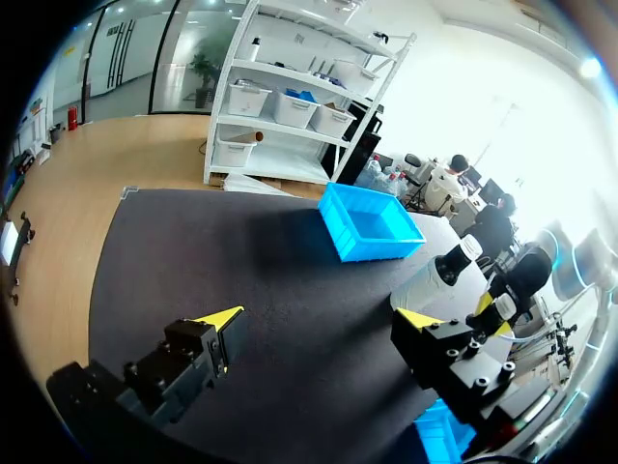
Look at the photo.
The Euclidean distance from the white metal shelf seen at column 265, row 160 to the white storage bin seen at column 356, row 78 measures 1.039 meters.
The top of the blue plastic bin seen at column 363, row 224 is 0.073 meters above the table.
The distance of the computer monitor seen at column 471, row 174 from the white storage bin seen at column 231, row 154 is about 2.975 meters.
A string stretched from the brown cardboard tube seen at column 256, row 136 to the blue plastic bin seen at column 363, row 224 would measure 1.216 meters.
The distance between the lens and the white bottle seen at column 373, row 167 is 1.979 meters.
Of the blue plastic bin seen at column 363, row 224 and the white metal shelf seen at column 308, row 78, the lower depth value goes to the blue plastic bin.
